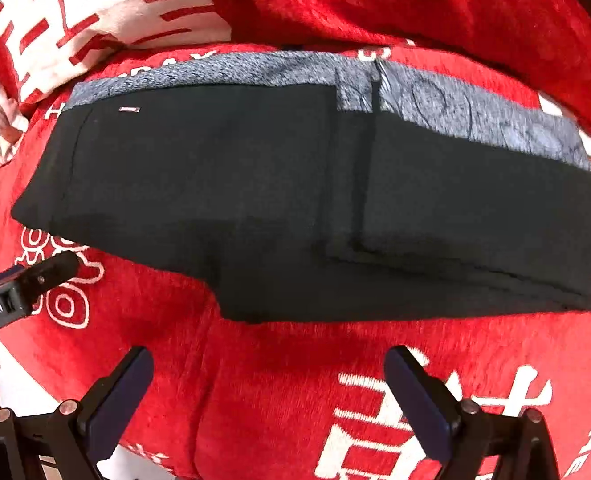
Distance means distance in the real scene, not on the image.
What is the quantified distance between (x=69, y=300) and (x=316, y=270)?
24.0cm

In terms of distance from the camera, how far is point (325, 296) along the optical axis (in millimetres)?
160

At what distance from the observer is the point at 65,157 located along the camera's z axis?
0.642 feet

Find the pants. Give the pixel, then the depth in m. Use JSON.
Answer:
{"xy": [275, 188], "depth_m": 0.177}

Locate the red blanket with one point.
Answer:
(408, 433)

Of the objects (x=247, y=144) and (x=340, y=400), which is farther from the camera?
(x=247, y=144)

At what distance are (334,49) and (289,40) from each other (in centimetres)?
4.8

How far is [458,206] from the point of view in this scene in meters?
0.134

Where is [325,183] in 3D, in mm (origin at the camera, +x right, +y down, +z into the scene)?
(20, -36, 173)

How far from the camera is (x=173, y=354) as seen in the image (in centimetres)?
19.0

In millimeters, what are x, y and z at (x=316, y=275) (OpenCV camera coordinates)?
(12, 21, 162)

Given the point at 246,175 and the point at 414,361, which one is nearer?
the point at 414,361

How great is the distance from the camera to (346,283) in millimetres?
156

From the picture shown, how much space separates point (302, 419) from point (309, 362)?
44 millimetres

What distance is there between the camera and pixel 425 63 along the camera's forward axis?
19.9 centimetres

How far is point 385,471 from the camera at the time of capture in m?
0.143

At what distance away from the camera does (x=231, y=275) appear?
0.555 feet

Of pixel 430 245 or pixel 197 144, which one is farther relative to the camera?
pixel 197 144

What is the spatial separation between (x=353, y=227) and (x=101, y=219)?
0.194 meters
